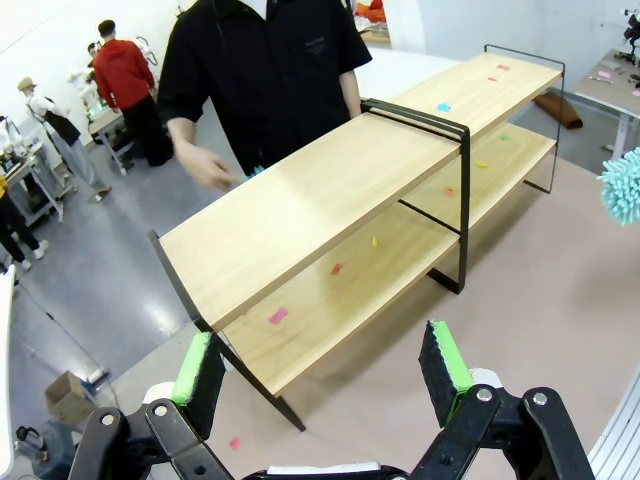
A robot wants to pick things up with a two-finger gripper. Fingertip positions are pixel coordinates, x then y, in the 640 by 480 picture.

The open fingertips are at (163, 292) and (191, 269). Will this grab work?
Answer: Yes

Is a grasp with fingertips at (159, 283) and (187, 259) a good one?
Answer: Yes

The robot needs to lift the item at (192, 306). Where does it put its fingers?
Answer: [[167, 301], [199, 277]]

